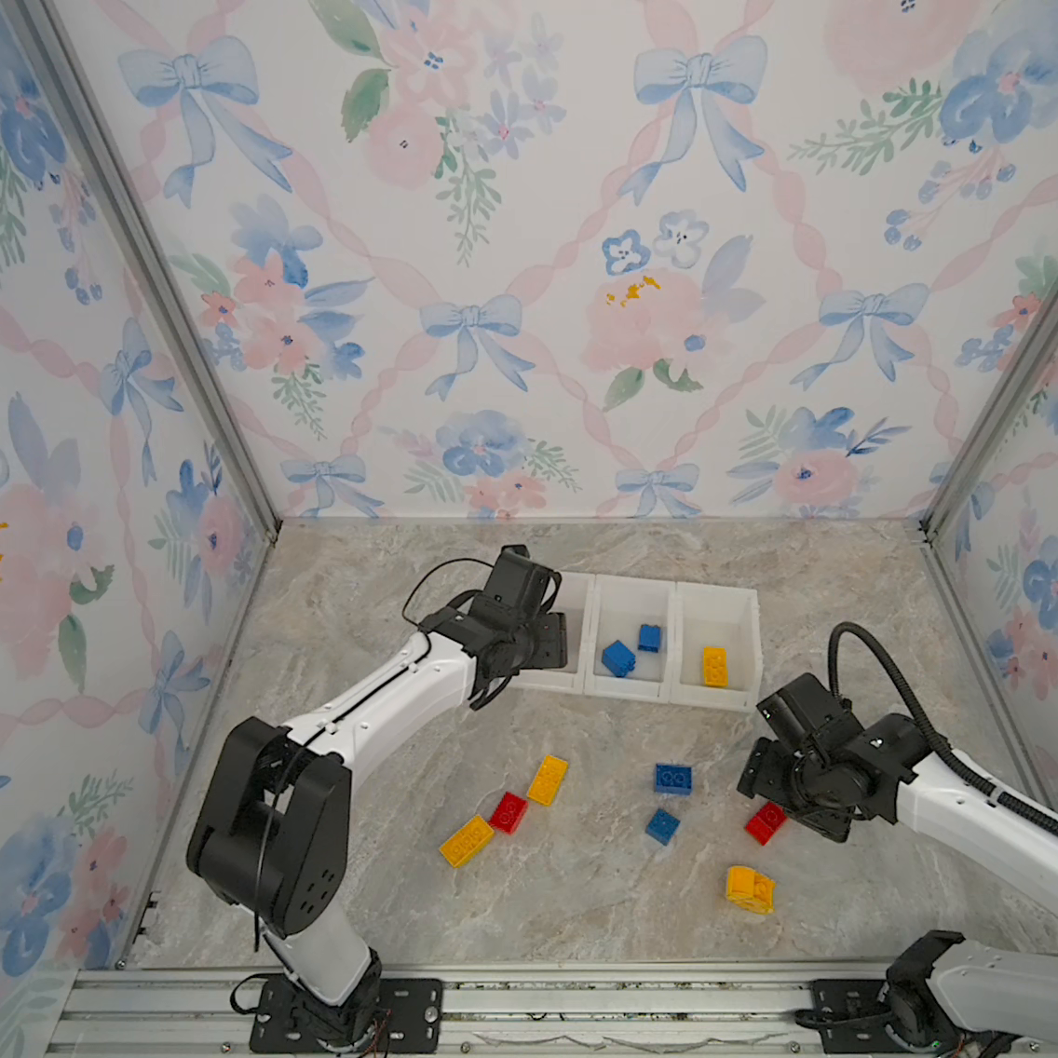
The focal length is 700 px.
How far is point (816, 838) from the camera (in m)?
0.884
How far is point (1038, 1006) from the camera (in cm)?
54.1
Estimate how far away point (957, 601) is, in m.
1.187
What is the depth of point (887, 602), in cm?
112.8
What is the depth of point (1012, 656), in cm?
106.6
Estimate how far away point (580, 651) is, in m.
0.975
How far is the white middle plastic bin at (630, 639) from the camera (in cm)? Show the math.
Real size ≈ 18.7 cm
Opposite edges: (626, 700), (635, 578)
Size in the image = sqrt((635 - 626)^2 + (700 - 578)^2) = 122 px
Depth = focal length * real size / size in the image = 700 * 18.7 / 122 = 107.3 cm
